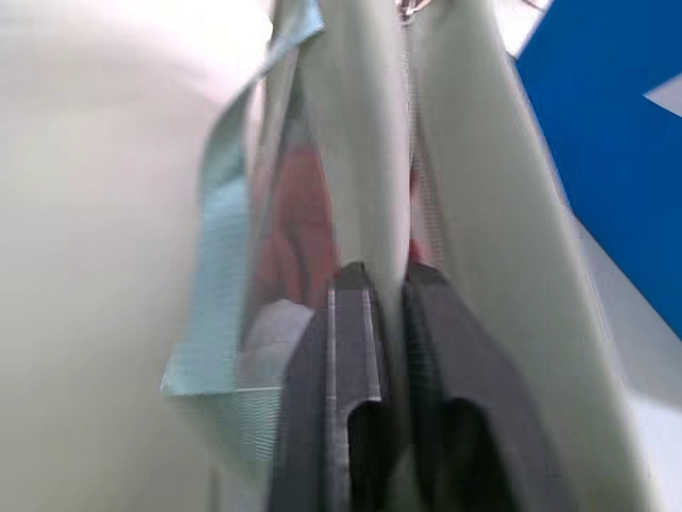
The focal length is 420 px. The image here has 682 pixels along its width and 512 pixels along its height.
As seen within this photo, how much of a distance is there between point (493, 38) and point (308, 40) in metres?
0.051

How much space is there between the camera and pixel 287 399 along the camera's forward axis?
59 millimetres

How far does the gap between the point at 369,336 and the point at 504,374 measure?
0.067 feet

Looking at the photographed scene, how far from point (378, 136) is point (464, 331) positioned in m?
0.045

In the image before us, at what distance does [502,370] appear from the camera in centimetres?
6.1

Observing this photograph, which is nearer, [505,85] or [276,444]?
[276,444]

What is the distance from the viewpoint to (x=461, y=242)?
0.317 feet

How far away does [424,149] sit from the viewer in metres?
0.108

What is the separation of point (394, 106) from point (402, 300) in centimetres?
4.4

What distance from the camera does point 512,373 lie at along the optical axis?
6.1 centimetres

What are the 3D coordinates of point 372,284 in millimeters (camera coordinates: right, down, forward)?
(7, 5, 79)

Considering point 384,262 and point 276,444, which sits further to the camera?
point 384,262

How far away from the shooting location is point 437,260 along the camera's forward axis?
94 mm

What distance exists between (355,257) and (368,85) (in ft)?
0.125

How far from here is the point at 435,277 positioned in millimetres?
74

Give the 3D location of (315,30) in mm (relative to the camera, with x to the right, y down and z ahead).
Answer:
(-6, -61, 114)

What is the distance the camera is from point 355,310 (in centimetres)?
7.0

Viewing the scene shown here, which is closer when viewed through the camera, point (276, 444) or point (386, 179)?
point (276, 444)

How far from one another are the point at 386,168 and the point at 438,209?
25mm

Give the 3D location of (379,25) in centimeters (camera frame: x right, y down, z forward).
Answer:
(1.0, -5.5, 10.0)

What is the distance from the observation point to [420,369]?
6.4 centimetres
